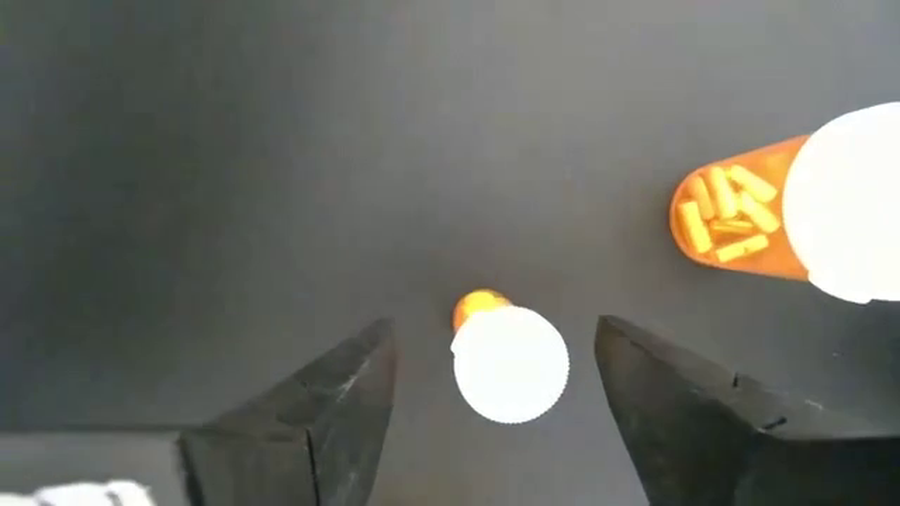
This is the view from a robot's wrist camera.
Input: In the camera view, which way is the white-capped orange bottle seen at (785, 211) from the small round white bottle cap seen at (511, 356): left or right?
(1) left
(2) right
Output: (2)
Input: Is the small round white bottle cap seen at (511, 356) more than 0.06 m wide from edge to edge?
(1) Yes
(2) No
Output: (2)
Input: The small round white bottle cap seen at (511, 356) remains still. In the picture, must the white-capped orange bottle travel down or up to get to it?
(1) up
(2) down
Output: (2)
